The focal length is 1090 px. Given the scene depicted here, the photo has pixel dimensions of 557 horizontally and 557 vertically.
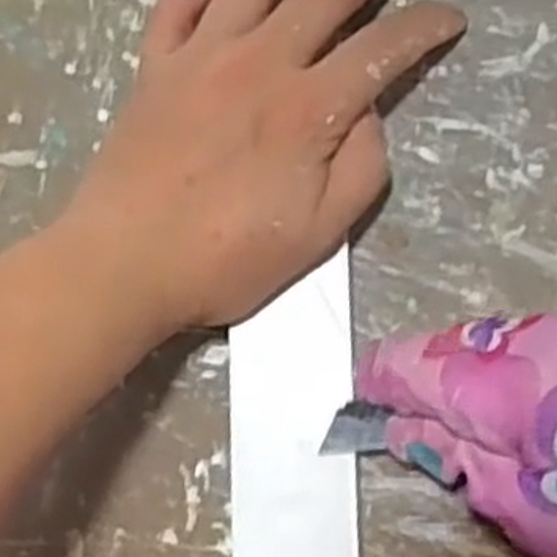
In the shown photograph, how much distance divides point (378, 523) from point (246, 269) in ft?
0.322

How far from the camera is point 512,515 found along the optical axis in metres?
0.303

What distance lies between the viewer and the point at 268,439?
1.162ft

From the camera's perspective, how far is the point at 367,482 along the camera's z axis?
0.364 metres

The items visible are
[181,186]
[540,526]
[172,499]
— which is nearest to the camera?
[540,526]

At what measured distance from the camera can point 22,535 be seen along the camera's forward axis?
368 millimetres

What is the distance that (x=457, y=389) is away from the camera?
30.3 centimetres

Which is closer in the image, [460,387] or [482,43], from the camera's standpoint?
[460,387]

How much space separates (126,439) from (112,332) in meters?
0.075

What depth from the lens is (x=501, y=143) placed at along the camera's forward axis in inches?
14.82

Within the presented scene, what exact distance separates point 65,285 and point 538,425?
13.5cm

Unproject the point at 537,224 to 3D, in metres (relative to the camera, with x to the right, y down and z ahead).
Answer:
(0.089, -0.019, 0.372)

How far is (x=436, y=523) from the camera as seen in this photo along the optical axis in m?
0.361

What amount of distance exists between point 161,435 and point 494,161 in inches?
5.83

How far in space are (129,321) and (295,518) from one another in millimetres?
88

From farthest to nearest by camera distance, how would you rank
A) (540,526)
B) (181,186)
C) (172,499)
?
(172,499) → (181,186) → (540,526)

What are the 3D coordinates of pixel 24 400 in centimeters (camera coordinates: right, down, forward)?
(-6.5, 3.1, 27.9)

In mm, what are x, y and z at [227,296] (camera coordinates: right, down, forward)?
(-16, 5, 334)

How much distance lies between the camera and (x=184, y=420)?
37.0 centimetres

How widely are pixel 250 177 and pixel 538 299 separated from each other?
11.0 cm

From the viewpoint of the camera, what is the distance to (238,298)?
336 millimetres

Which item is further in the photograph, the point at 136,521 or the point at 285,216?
the point at 136,521
